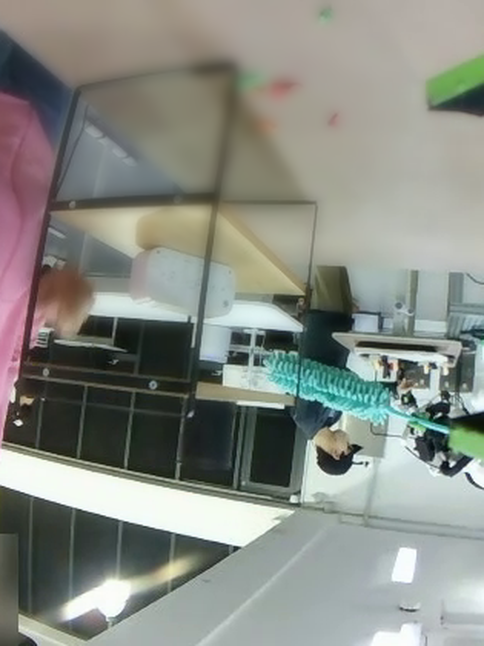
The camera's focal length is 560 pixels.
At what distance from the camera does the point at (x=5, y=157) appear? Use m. ~0.58 meters
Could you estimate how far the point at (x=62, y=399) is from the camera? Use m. ~5.51 meters
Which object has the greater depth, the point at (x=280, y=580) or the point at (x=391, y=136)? the point at (x=280, y=580)
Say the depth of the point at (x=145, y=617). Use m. ~2.81 meters
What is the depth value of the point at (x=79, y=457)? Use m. ~5.44 meters
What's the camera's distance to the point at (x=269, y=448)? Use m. ~5.15 meters
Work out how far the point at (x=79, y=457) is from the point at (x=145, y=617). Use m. ~2.87 meters
